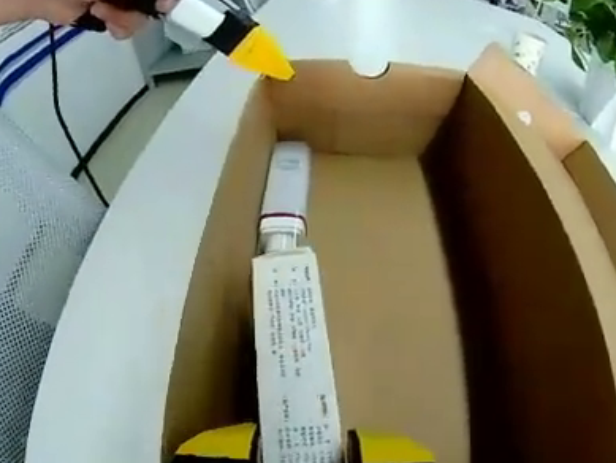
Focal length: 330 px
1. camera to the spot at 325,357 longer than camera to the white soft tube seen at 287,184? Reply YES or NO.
NO
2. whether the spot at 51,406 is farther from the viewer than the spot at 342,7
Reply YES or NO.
NO
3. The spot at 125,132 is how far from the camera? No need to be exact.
1752 mm
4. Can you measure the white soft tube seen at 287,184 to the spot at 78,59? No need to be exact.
1982 mm
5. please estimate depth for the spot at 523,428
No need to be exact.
118 mm
